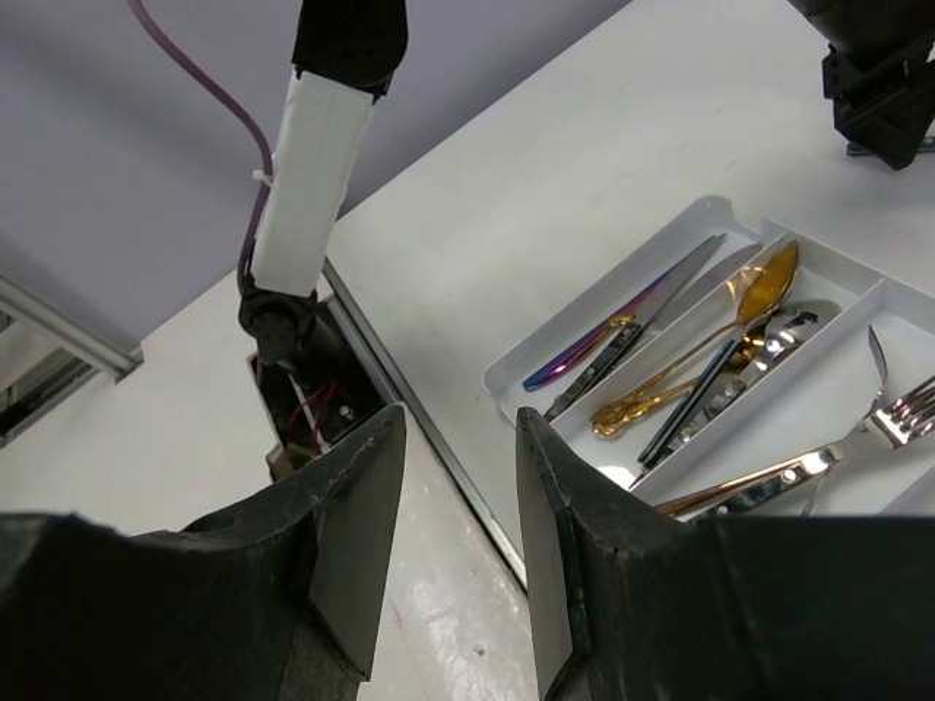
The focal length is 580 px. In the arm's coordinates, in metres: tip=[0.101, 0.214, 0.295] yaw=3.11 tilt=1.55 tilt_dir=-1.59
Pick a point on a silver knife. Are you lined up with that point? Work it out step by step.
Silver knife: at (631, 329)
Spot straight below the gripper: (662, 640)
Error right in the picture ≈ 0.020 m (as if seen from straight overhead; perspective puts the point's pixel left of the landing spot)
Error up in the picture ≈ 0.231 m
Picture right, in the arm's axes = (cos(yaw), sin(yaw)) = (cos(3.11), sin(3.11)) = (-1.000, 0.032)
Picture up, in the arm's axes = (-sin(yaw), cos(yaw)) = (-0.032, -1.000)
Move = error right × picture right + error up × picture up = 0.020 × (-1.000, 0.032) + 0.231 × (-0.032, -1.000) = (-0.027, -0.230) m
Goal = tip + move = (0.101, 0.214) + (-0.027, -0.230) = (0.074, -0.016) m
Length of the move = √((-0.027)² + (-0.230)²) = 0.232 m
Lined up (within 0.02 m)? 0.232 ≥ 0.02, so no
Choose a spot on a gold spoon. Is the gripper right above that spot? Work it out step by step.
Gold spoon: at (767, 291)
Spot straight below the gripper: (662, 640)
Error right in the picture ≈ 0.124 m
Error up in the picture ≈ 0.221 m
Picture right, in the arm's axes = (cos(yaw), sin(yaw)) = (cos(3.11), sin(3.11)) = (-1.000, 0.032)
Picture up, in the arm's axes = (-sin(yaw), cos(yaw)) = (-0.032, -1.000)
Move = error right × picture right + error up × picture up = 0.124 × (-1.000, 0.032) + 0.221 × (-0.032, -1.000) = (-0.131, -0.217) m
Goal = tip + move = (0.101, 0.214) + (-0.131, -0.217) = (-0.030, -0.003) m
Length of the move = √((-0.131)² + (-0.217)²) = 0.253 m
Lined up (within 0.02 m)? 0.253 ≥ 0.02, so no
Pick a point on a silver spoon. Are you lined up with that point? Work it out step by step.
Silver spoon: at (878, 354)
Spot straight below the gripper: (662, 640)
Error right in the picture ≈ 0.177 m
Error up in the picture ≈ 0.162 m
Picture right, in the arm's axes = (cos(yaw), sin(yaw)) = (cos(3.11), sin(3.11)) = (-1.000, 0.032)
Picture up, in the arm's axes = (-sin(yaw), cos(yaw)) = (-0.032, -1.000)
Move = error right × picture right + error up × picture up = 0.177 × (-1.000, 0.032) + 0.162 × (-0.032, -1.000) = (-0.182, -0.156) m
Goal = tip + move = (0.101, 0.214) + (-0.182, -0.156) = (-0.081, 0.058) m
Length of the move = √((-0.182)² + (-0.156)²) = 0.240 m
Lined up (within 0.02 m)? 0.240 ≥ 0.02, so no
